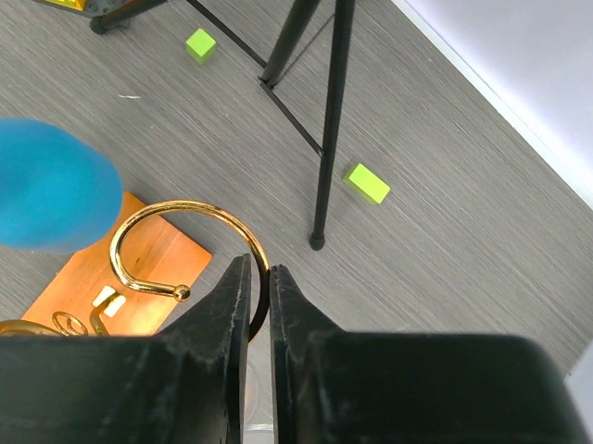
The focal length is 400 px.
What's the z-distance of the point at [415, 267] from the camera?
[A] 53.0 centimetres [B] 27.4 centimetres
[A] 53.0 centimetres
What's the depth of the point at [133, 22] in this frame?
[A] 64.9 centimetres [B] 93.5 centimetres [C] 45.1 centimetres
[C] 45.1 centimetres
Which one's further back, the point at [277, 328] or the point at [298, 172]?
[A] the point at [277, 328] [B] the point at [298, 172]
[B] the point at [298, 172]
Which sits further from the lens, the point at [56, 149] or the point at [230, 175]?
[A] the point at [230, 175] [B] the point at [56, 149]
[A] the point at [230, 175]
How far does the point at [485, 264] lie from the point of view of this shot?
[A] 26.8 centimetres [B] 55.7 centimetres
[B] 55.7 centimetres
What's the spatial distance between the point at [133, 22] and the point at [277, 328]?
[A] 23.5 centimetres [B] 48.3 centimetres
[B] 48.3 centimetres
